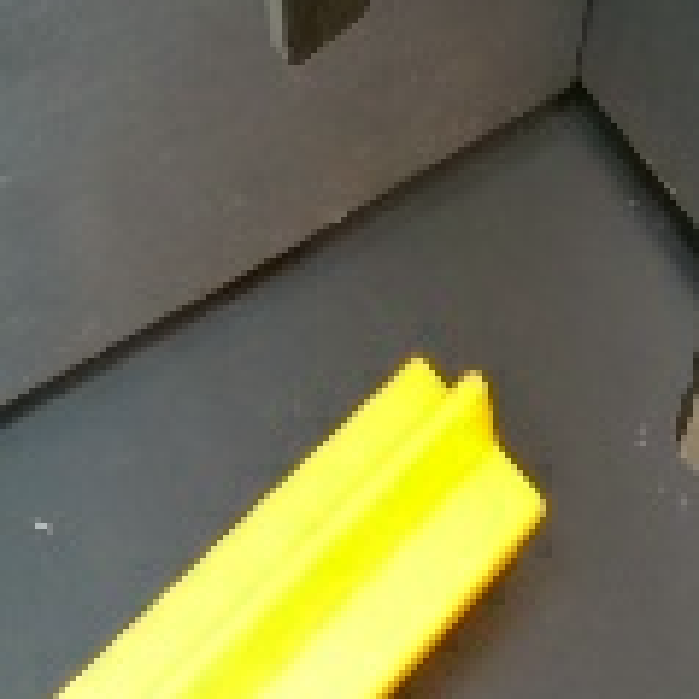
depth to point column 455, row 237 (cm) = 33.6
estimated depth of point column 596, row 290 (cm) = 31.8
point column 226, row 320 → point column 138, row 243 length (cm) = 3.5
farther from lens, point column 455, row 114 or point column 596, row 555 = point column 455, row 114
